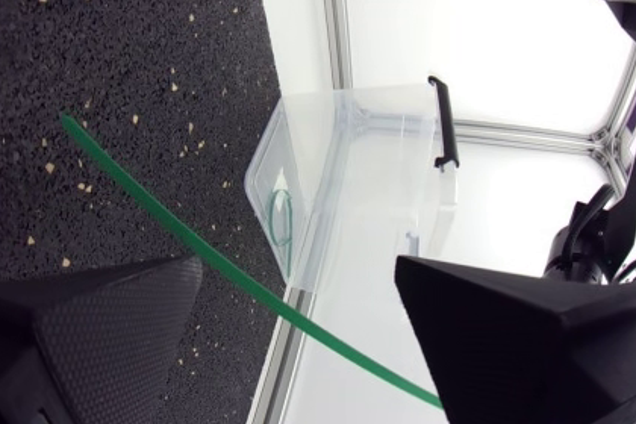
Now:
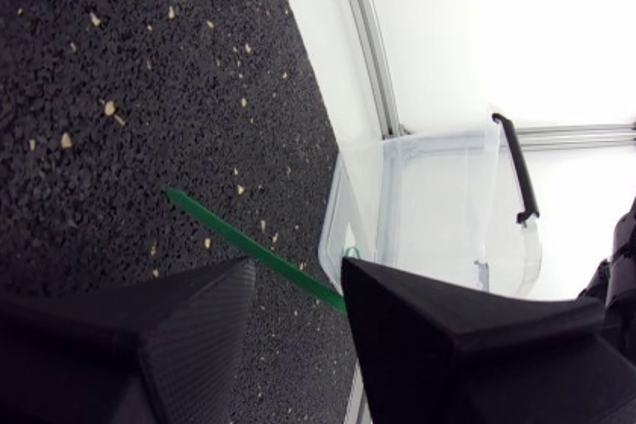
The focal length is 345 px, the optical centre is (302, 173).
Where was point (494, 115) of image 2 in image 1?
[430, 78]
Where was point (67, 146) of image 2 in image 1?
[43, 0]
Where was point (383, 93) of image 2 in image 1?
[341, 66]
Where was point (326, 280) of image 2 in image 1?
[250, 211]
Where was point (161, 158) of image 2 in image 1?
[111, 34]
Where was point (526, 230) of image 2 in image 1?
[443, 175]
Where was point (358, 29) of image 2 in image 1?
[324, 1]
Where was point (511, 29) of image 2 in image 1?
[474, 23]
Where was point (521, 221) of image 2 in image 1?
[439, 165]
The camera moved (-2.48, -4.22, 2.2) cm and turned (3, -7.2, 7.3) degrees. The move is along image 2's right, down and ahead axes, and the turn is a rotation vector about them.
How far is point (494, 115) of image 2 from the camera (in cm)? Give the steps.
Same point in image 1: (430, 78)
Lens distortion: too large to triangulate
Estimated depth ~ 28.3 cm
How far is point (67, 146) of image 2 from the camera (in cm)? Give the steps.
Same point in image 1: (43, 0)
Lens distortion: too large to triangulate
Estimated depth ~ 8.9 cm
